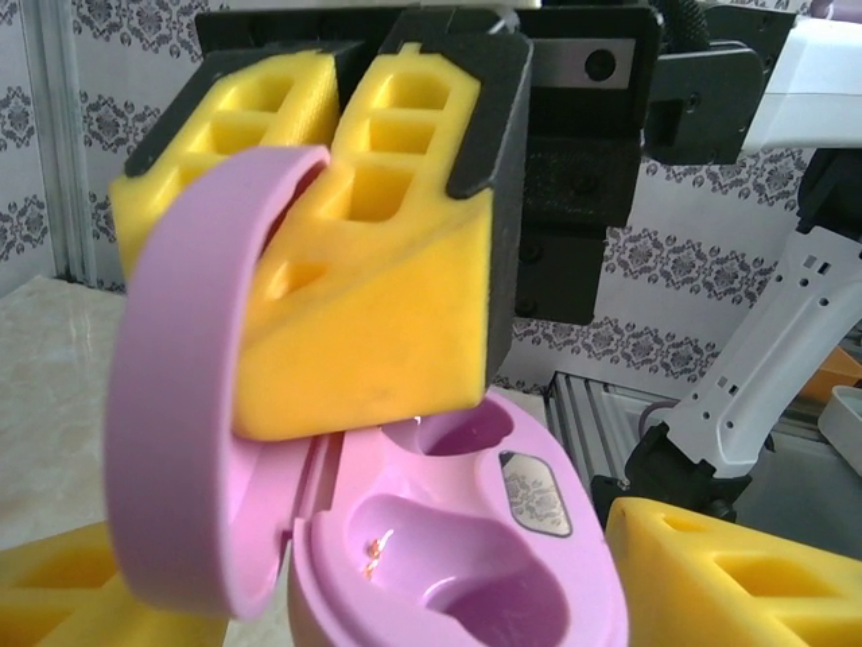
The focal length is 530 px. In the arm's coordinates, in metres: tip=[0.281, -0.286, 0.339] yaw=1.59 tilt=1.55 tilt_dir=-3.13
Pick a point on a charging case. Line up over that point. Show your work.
Charging case: at (458, 553)
Going straight down, the gripper lands at: (426, 521)
Error right in the image: about 0.001 m
Error up in the image: about -0.020 m
Image right, in the arm's axes = (cos(yaw), sin(yaw)) = (cos(1.59), sin(1.59)) = (-0.019, 1.000)
Image up, in the arm's axes = (-sin(yaw), cos(yaw)) = (-1.000, -0.019)
Move = error right * image right + error up * image up = 0.001 * (-0.019, 1.000) + (-0.020) * (-1.000, -0.019) = (0.020, 0.001) m
New position = tip + move = (0.281, -0.286) + (0.020, 0.001) = (0.301, -0.285) m
Length of the move = sqrt(0.020^2 + 0.001^2) = 0.02002 m
Lined up before moving (within 0.02 m)? 0.02002 >= 0.02, so no
